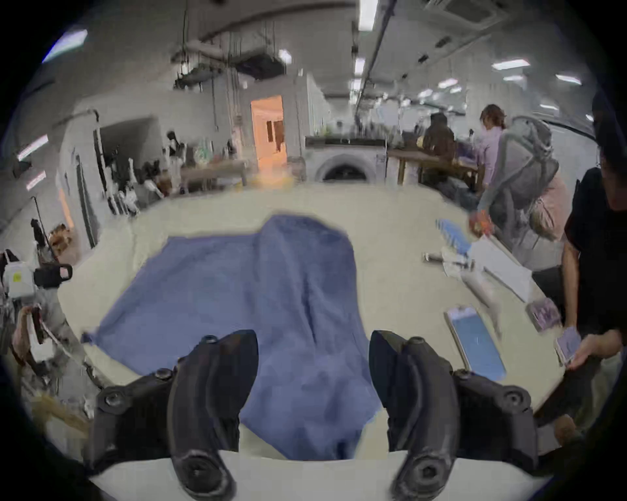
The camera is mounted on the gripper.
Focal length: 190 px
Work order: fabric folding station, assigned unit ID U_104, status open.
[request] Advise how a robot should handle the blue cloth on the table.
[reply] Grip it gently by an edge or corner and lift slowly so it doesn't bunch up.
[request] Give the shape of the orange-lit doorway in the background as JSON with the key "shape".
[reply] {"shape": "rectangular"}
[request] Need depth of the shirt at column 255, row 299 from the camera. Reply in plain English.
[reply] Somewhere near 31.7 centimetres.
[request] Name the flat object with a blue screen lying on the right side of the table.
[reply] A smartphone
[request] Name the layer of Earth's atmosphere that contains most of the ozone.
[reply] Most of the ozone is found in the stratosphere.
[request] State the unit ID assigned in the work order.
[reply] The assigned unit ID is U_104.
